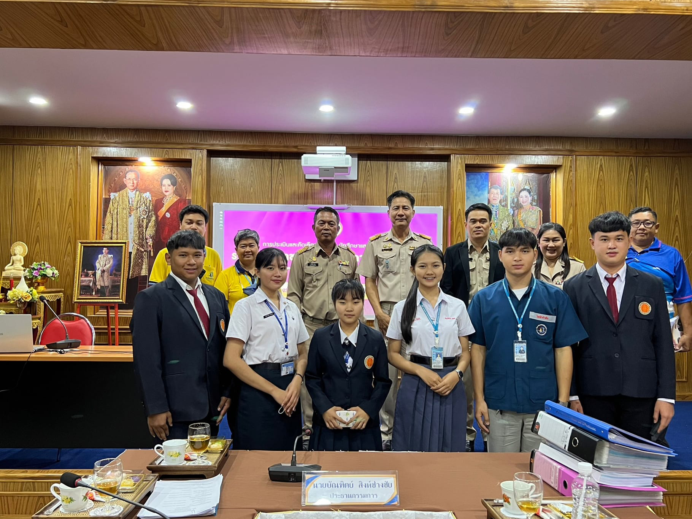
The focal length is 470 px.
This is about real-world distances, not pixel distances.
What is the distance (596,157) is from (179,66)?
5206mm

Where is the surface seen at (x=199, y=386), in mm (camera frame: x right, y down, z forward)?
(-714, 618, 2316)

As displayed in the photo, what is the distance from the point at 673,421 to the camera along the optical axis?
200 inches

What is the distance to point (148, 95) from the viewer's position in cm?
486

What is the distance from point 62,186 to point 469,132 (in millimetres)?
5220

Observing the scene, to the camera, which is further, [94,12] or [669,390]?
[669,390]

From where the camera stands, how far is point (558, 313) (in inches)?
91.6

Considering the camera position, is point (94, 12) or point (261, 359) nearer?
point (94, 12)

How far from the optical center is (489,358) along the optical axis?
235 centimetres

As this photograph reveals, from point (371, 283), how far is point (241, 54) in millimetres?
2205

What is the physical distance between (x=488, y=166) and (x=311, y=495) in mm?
5701

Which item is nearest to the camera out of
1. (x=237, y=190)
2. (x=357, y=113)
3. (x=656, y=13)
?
(x=656, y=13)

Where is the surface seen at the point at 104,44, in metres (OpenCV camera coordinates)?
(-1.12, -1.00, 2.21)

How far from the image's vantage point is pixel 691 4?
6.17ft

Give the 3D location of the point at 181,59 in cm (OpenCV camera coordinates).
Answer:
(-138, -168, 398)

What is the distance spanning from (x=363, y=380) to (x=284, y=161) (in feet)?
14.5

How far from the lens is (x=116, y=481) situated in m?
1.38

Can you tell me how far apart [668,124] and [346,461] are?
6.00 metres

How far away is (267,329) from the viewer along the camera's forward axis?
7.89ft

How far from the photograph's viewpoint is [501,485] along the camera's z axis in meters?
1.35

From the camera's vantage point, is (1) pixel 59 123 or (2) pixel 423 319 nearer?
(2) pixel 423 319

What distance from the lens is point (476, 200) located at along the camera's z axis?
6384 millimetres

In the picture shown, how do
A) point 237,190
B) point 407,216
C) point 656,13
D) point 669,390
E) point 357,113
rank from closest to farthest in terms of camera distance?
point 656,13, point 669,390, point 407,216, point 357,113, point 237,190
